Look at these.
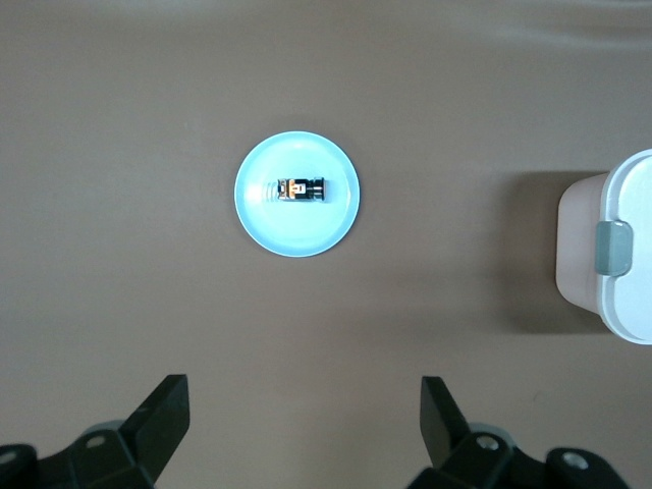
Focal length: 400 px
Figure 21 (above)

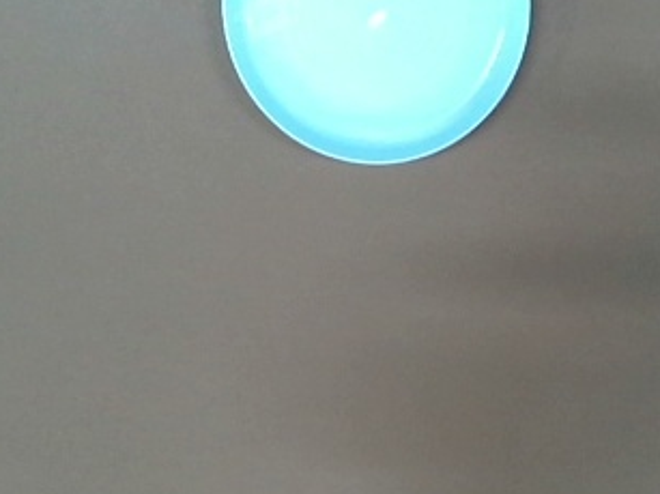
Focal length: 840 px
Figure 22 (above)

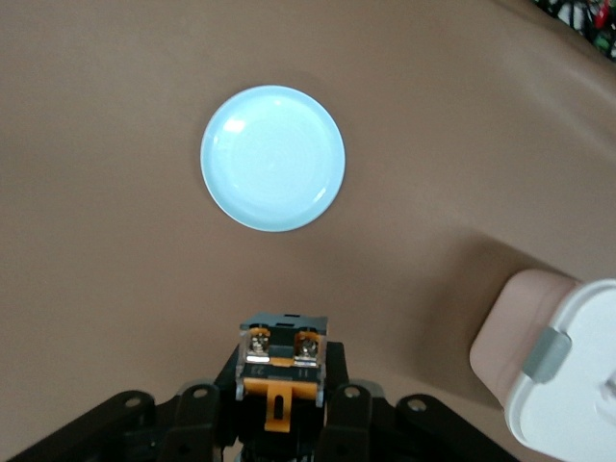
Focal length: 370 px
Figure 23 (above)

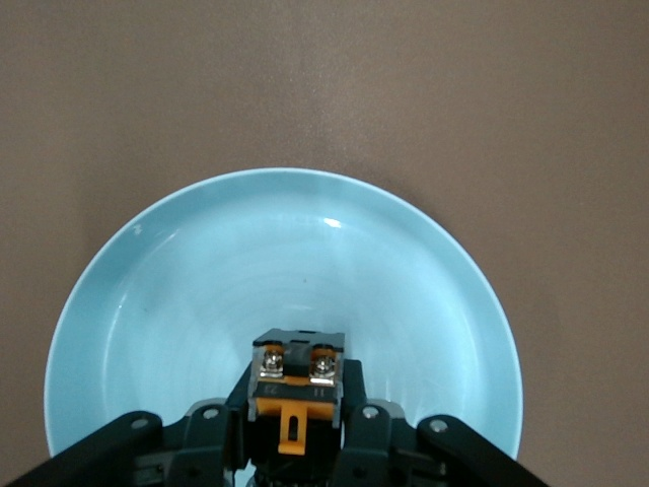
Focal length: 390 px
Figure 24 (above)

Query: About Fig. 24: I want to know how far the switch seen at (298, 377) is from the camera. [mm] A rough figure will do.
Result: 129
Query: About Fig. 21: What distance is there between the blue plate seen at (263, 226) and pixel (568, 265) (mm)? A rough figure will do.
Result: 454
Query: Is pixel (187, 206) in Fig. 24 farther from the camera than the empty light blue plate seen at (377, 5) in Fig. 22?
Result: no
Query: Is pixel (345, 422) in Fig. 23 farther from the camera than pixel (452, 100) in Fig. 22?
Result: no
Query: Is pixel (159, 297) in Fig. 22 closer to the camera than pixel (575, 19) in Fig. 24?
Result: no
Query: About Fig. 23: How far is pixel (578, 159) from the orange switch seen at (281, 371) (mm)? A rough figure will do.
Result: 630
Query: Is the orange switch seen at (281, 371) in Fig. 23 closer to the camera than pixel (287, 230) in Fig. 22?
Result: yes
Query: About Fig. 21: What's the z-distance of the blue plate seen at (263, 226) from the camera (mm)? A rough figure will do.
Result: 599
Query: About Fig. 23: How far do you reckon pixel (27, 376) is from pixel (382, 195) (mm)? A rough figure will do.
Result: 550
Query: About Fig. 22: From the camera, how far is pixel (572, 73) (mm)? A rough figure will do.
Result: 519
